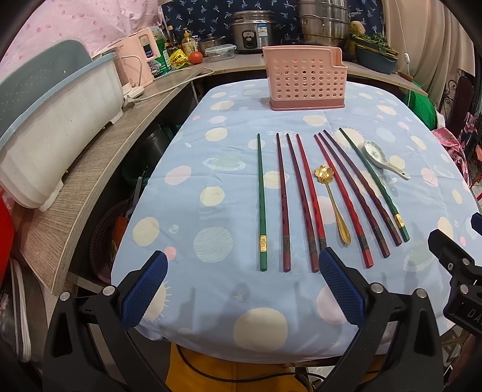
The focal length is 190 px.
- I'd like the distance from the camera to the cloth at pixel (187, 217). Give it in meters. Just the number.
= 0.241
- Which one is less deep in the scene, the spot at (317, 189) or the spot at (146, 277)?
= spot at (146, 277)
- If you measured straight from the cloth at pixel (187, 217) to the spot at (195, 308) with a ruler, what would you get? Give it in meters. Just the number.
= 0.119
